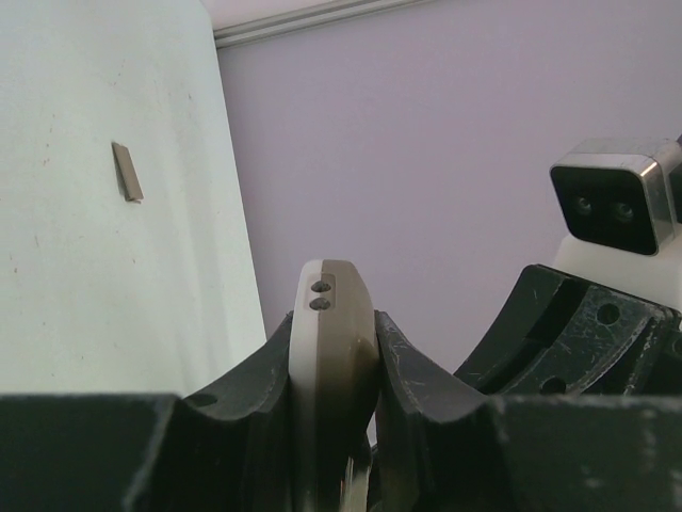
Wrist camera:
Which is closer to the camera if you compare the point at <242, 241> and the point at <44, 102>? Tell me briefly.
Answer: That's the point at <44, 102>.
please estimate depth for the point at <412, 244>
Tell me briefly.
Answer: The depth is 81.8 cm.
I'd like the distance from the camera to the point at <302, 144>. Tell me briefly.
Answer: Around 84.3 cm.
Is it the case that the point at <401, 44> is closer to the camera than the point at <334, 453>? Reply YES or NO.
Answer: NO.
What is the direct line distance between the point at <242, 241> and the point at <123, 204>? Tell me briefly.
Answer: Around 34.3 cm, point to point.
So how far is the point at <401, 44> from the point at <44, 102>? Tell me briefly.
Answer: The distance is about 68.8 cm.
